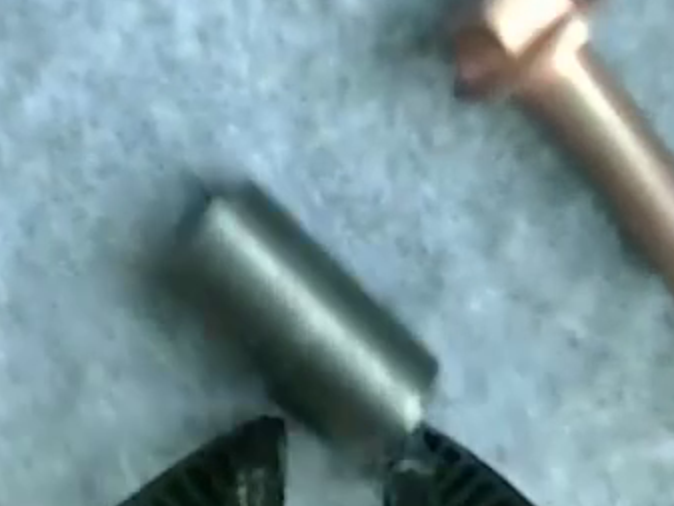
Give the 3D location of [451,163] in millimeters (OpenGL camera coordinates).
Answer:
(14, 11, -113)

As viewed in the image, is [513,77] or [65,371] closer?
[513,77]

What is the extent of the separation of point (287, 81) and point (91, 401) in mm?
50

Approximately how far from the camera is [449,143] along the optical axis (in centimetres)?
11.3

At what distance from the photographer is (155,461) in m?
0.124

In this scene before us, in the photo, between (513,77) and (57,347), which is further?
(57,347)

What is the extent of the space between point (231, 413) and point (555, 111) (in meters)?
0.058

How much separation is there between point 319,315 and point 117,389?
31 mm

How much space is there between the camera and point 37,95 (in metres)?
0.110

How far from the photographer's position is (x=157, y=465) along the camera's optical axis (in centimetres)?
12.4

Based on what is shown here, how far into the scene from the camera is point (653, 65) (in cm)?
11.1

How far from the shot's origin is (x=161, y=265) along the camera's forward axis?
11.6cm

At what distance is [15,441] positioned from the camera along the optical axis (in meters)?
0.122

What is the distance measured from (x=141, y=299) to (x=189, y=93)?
0.090ft

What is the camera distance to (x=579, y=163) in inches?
4.37

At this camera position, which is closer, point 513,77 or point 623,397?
point 513,77

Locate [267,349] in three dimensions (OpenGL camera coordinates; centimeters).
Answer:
(-0.9, -1.2, -11.1)

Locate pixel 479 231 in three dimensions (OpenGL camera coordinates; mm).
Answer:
(18, 3, -116)

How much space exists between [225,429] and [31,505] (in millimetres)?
29

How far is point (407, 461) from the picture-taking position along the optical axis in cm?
11.2
